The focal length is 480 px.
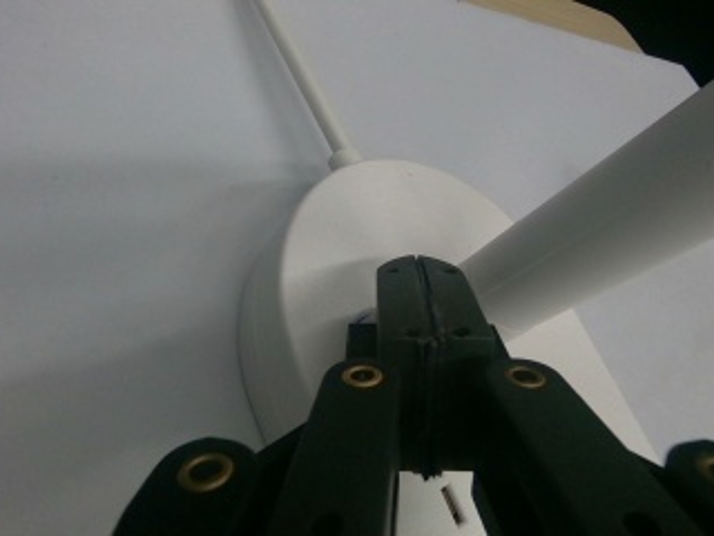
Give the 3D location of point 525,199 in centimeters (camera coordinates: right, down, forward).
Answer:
(8.0, -3.2, 22.7)

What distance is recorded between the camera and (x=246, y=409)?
11.7cm

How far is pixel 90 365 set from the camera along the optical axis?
10.5 centimetres

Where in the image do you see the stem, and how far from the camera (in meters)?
[666,188], 0.076 meters

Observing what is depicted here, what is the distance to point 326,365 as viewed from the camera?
0.100 meters

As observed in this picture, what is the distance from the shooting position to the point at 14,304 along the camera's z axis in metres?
0.103

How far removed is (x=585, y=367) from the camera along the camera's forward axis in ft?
0.462

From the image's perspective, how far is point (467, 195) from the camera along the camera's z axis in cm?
15.1

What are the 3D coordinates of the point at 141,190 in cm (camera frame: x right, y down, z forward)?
(-5.7, -2.0, 12.9)

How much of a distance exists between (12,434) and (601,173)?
0.120 m

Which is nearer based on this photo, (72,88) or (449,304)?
(449,304)

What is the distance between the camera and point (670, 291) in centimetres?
26.1

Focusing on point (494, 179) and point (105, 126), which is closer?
point (105, 126)

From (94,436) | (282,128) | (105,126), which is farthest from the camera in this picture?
(282,128)

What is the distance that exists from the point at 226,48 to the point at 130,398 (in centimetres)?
12.5

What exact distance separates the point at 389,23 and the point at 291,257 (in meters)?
0.180

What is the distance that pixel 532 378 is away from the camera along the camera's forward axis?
0.070 m
